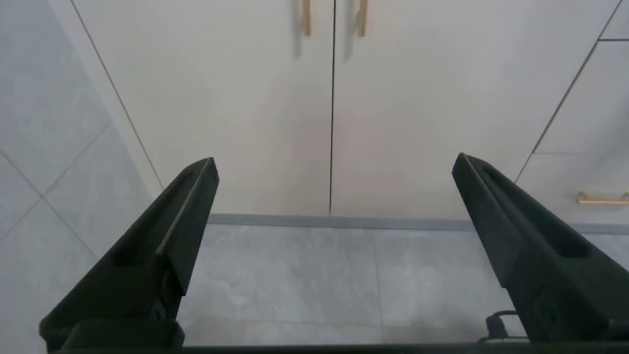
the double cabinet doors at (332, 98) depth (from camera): 59.4cm
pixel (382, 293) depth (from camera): 82.1cm
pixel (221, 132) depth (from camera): 66.0cm
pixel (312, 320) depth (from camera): 78.1cm
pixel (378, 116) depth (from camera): 61.4cm
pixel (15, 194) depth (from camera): 46.5cm
